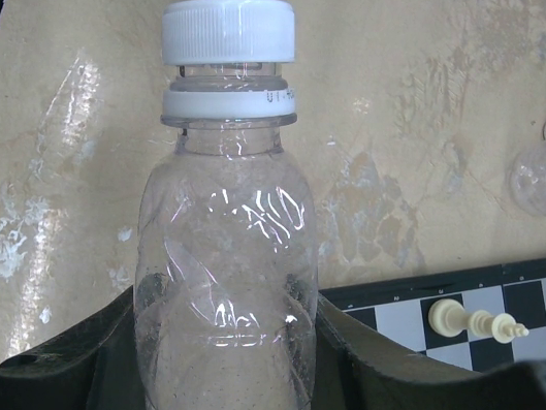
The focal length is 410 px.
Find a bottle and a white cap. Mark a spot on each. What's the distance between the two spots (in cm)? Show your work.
Bottle: at (227, 289), depth ≈ 8.7 cm
White cap: at (214, 29), depth ≈ 7.9 cm
Difference across the image ≈ 5.2 cm
Depth difference = 8.7 − 7.9 = 0.8 cm
Total distance = √(difference across the image² + depth difference²) = √(5.2² + 0.8²) = 5.3 cm
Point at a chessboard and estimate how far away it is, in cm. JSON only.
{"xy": [395, 307], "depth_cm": 27.9}
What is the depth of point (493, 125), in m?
0.331
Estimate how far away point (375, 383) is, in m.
0.060
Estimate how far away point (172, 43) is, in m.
0.084
